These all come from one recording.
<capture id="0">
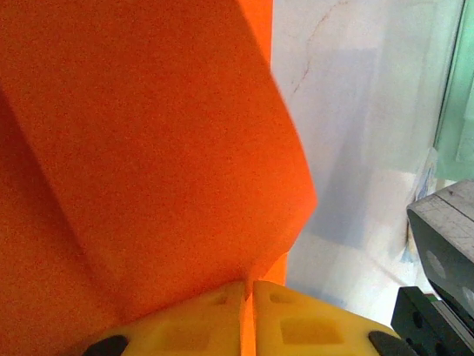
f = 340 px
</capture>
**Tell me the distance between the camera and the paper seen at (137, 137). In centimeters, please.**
6.3 cm.

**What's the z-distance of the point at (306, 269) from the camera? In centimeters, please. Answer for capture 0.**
15.1 cm.

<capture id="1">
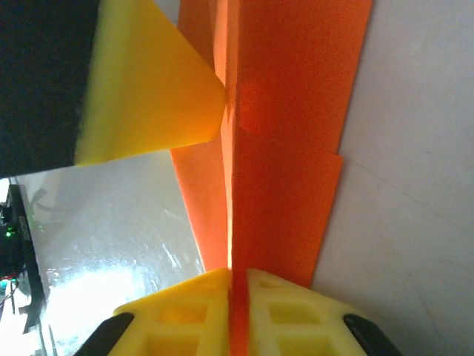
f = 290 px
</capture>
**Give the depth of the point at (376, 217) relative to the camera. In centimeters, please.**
7.3 cm.

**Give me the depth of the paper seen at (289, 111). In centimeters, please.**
8.7 cm.

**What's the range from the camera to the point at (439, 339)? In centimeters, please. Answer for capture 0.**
12.9 cm.

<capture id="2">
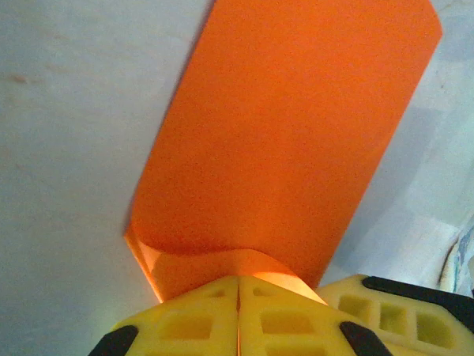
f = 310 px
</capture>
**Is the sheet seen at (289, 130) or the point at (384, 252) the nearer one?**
The sheet seen at (289, 130).

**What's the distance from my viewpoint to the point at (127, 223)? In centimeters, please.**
6.4 cm.

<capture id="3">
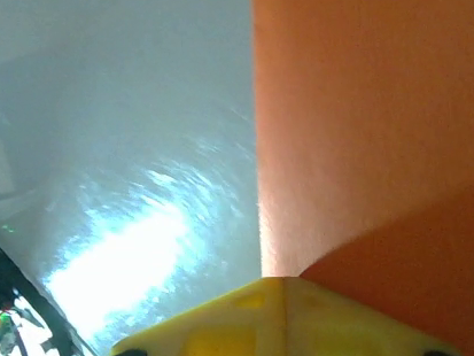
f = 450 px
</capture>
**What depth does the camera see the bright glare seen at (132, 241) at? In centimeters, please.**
16.7 cm.

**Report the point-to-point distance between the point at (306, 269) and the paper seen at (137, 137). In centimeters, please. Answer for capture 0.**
11.2 cm.

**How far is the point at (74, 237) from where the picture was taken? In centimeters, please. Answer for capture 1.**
23.5 cm.

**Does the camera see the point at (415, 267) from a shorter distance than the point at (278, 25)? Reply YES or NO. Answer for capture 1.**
YES.

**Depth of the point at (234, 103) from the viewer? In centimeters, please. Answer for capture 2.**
7.1 cm.

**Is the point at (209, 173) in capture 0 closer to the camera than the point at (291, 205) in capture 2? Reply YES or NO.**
YES.

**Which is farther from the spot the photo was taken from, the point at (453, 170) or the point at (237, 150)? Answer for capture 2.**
The point at (453, 170).

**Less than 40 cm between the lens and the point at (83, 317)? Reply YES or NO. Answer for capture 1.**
YES.

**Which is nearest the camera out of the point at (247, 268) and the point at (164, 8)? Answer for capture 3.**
The point at (164, 8).

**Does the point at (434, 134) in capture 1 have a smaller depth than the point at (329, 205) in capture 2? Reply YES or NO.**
YES.

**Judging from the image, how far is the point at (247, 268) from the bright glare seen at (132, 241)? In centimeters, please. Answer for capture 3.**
6.2 cm.

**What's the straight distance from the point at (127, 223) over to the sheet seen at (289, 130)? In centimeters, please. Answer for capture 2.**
4.9 cm.

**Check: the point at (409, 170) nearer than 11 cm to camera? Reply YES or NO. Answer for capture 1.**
YES.

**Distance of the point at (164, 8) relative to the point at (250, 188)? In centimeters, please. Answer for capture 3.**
4.2 cm.

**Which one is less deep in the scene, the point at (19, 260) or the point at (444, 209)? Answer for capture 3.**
The point at (444, 209).

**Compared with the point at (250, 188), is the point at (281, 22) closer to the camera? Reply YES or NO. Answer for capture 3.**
YES.

